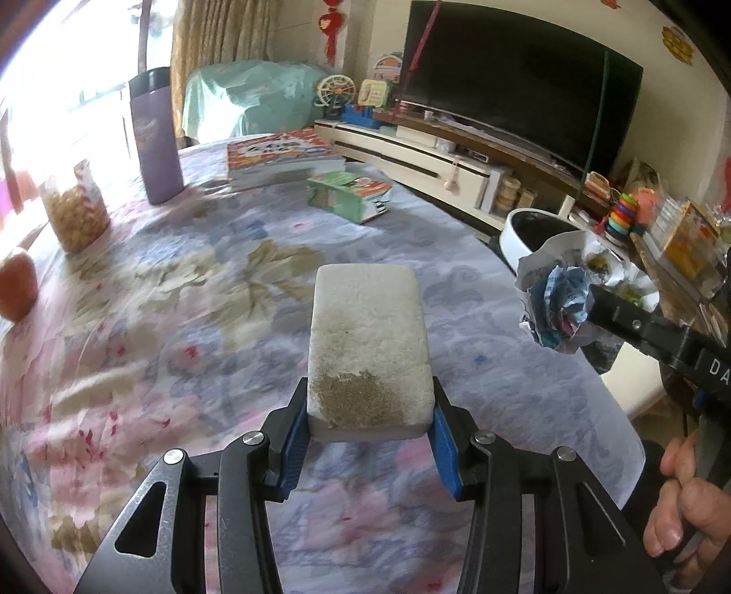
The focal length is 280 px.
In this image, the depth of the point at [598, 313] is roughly 3.8 inches.
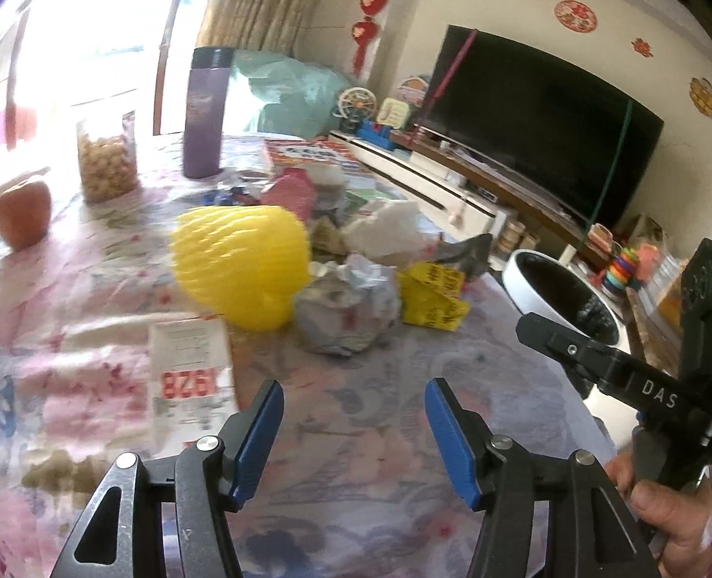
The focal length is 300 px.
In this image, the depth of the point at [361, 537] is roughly 4.4 inches.
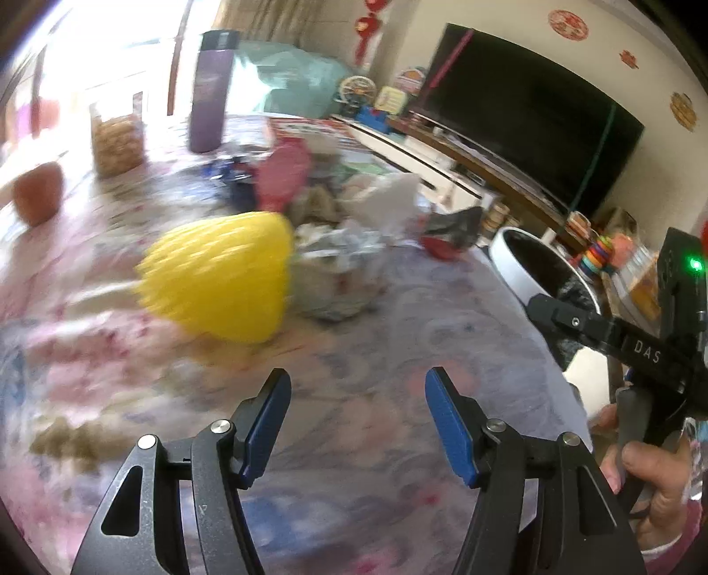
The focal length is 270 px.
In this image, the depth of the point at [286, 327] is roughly 6.8 inches.
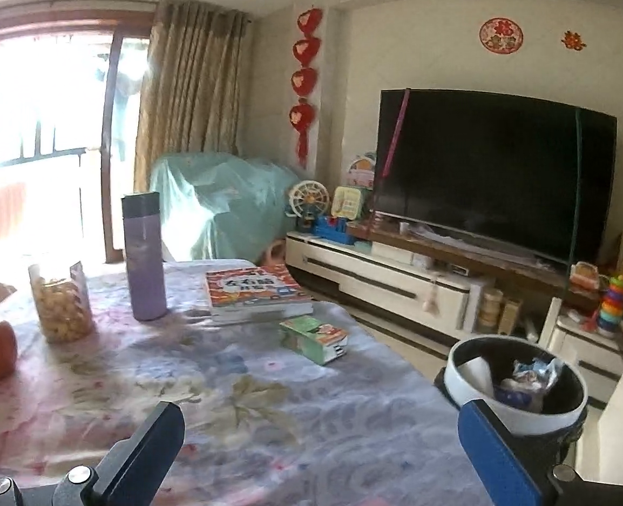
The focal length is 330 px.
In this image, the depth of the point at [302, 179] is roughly 84.2 inches.
